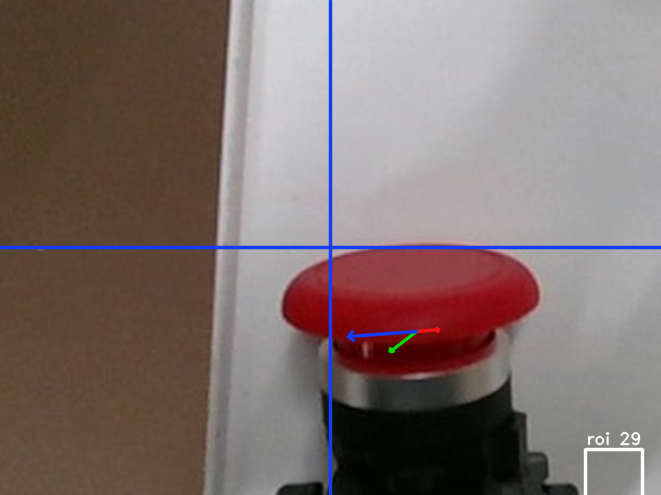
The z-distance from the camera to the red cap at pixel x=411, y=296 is 12.9cm.
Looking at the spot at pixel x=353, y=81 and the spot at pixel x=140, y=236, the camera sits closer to the spot at pixel x=353, y=81.
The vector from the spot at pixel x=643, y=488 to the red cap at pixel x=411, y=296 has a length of 6.8cm.
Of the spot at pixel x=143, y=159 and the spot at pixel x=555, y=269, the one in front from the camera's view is the spot at pixel x=555, y=269.
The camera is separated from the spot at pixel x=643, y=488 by 16.2cm.
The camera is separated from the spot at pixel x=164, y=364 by 32.4cm.
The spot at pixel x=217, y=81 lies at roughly 30.3cm from the camera.
